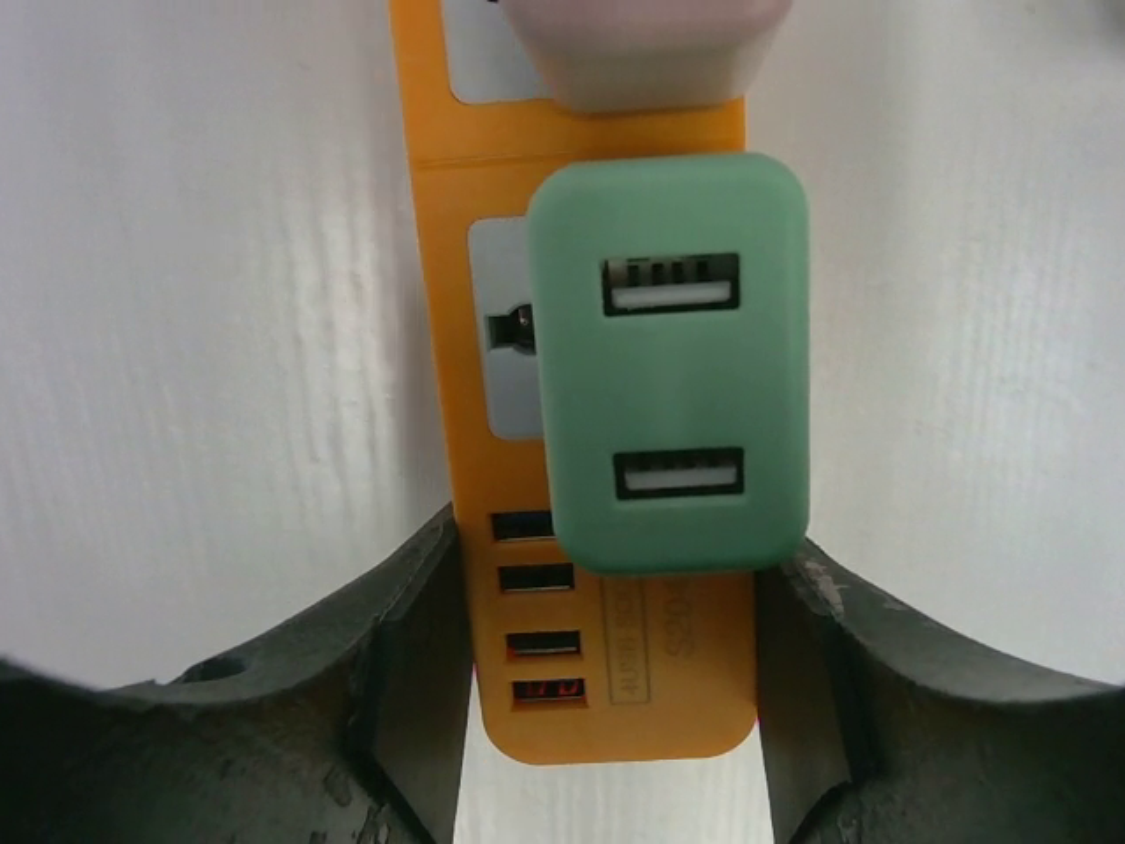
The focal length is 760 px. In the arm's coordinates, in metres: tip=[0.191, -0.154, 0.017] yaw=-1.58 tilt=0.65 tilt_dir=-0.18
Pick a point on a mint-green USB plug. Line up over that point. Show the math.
Mint-green USB plug: at (677, 361)
Spot straight below the gripper: (615, 519)
Offset right in the image ≈ 0.001 m
Offset up in the image ≈ 0.040 m
Image right, in the arm's axes = (cos(yaw), sin(yaw)) = (cos(-1.58), sin(-1.58)) = (-0.009, -1.000)
Image up, in the arm's axes = (-sin(yaw), cos(yaw)) = (1.000, -0.009)
Move = offset right × image right + offset up × image up = 0.001 × (-0.009, -1.000) + 0.040 × (1.000, -0.009) = (0.040, -0.001) m
Target = tip + move = (0.191, -0.154) + (0.040, -0.001) = (0.231, -0.155) m
Length of the move = √(0.040² + (-0.001)²) = 0.040 m
Already lined up (within 0.02 m)? 0.040 ≥ 0.02, so no
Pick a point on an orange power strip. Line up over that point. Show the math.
Orange power strip: at (624, 686)
Spot straight below the gripper: (615, 519)
Offset right in the image ≈ -0.003 m
Offset up in the image ≈ -0.018 m
Image right, in the arm's axes = (cos(yaw), sin(yaw)) = (cos(-1.58), sin(-1.58)) = (-0.009, -1.000)
Image up, in the arm's axes = (-sin(yaw), cos(yaw)) = (1.000, -0.009)
Move = offset right × image right + offset up × image up = -0.003 × (-0.009, -1.000) + (-0.018) × (1.000, -0.009) = (-0.018, 0.003) m
Target = tip + move = (0.191, -0.154) + (-0.018, 0.003) = (0.173, -0.151) m
Length of the move = √((-0.018)² + 0.003²) = 0.018 m
Already lined up (within 0.02 m)? 0.018 < 0.02, so yes
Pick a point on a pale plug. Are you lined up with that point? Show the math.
Pale plug: at (642, 44)
Spot straight below the gripper: (615, 519)
Offset right in the image ≈ -0.004 m
Offset up in the image ≈ 0.073 m
Image right, in the arm's axes = (cos(yaw), sin(yaw)) = (cos(-1.58), sin(-1.58)) = (-0.009, -1.000)
Image up, in the arm's axes = (-sin(yaw), cos(yaw)) = (1.000, -0.009)
Move = offset right × image right + offset up × image up = -0.004 × (-0.009, -1.000) + 0.073 × (1.000, -0.009) = (0.073, 0.003) m
Target = tip + move = (0.191, -0.154) + (0.073, 0.003) = (0.264, -0.151) m
Length of the move = √(0.073² + 0.003²) = 0.073 m
Lined up (within 0.02 m)? 0.073 ≥ 0.02, so no
